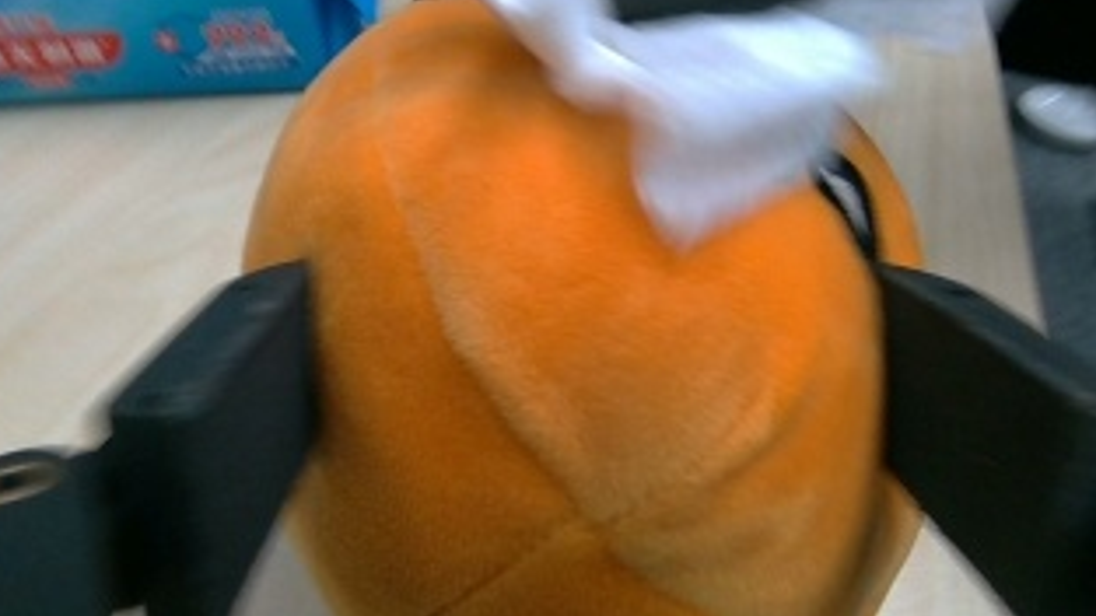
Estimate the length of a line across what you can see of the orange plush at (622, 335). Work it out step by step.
Actual size ≈ 6.1 cm
Opposite edges: (323, 383), (873, 295)
Size in the image = √((873 - 323)² + (383 - 295)²) = 557 px
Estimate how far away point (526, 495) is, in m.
0.07
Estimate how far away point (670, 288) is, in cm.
8.2
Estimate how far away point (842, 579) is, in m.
0.08
